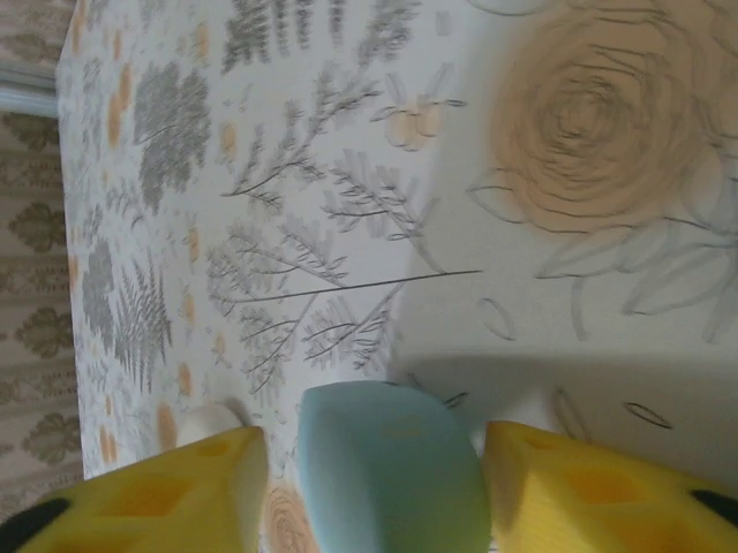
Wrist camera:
- For this image, determine the depth of the point at (495, 328). Use inches. No need to be exact. Leave out the unit.
= 4
- Please report the distance between the lens and the point at (40, 58). Use inches. No need to be exact. Leave out the unit.
= 22
- what is distance of the point at (177, 245) to the camera
Use inches. No need to be exact. Leave out the unit.
= 10
- Am I right that the point at (710, 74) is closer to the camera than the point at (412, 319), or not? (Y/N)
= Y
- Compare the depth of the point at (620, 121) and the point at (216, 355). Which is farther?
= point at (216, 355)
